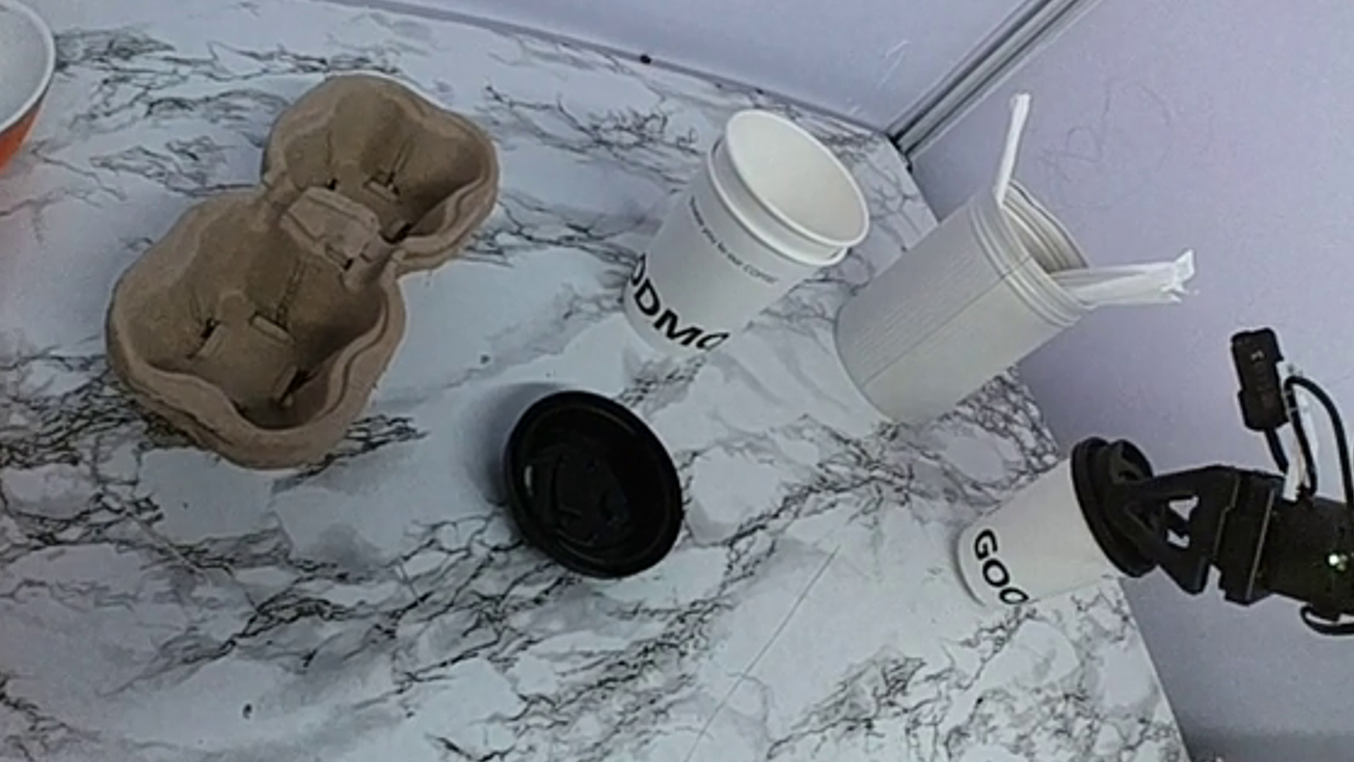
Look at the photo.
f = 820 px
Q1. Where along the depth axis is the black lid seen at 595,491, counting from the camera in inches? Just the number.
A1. 15.2

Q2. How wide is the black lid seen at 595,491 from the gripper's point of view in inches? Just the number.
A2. 3.5

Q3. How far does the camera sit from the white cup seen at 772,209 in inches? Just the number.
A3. 14.1

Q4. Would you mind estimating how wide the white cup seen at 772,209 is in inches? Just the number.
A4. 2.9

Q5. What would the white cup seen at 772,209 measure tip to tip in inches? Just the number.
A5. 5.4

